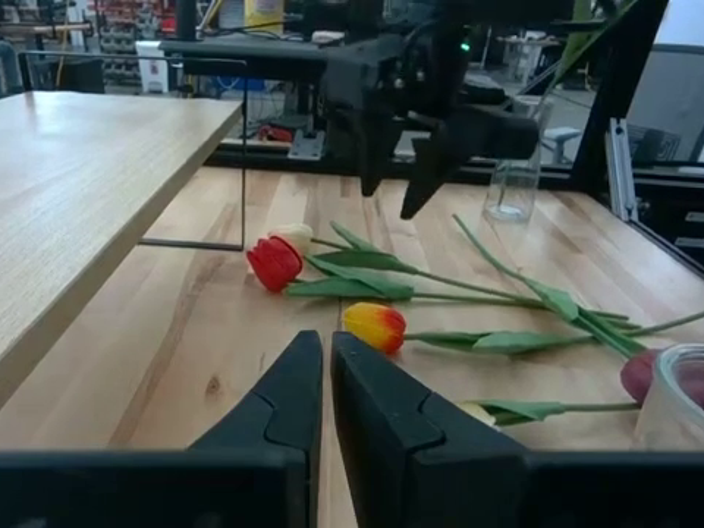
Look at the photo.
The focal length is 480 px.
What's the z-distance of the long leaf located at x=349, y=236 from the camera? I need it in inches. 19.4 in
What advance is still needed to bring the fingertips level with the red tulip located at x=275, y=258? I need it in inches. 11.4 in
How far must the arm move sideways so the gripper is aligned with the long leaf located at x=349, y=236? I need it in inches. 2.2 in to the right
Which way is the red tulip located at x=275, y=258 from the gripper, left or right? left
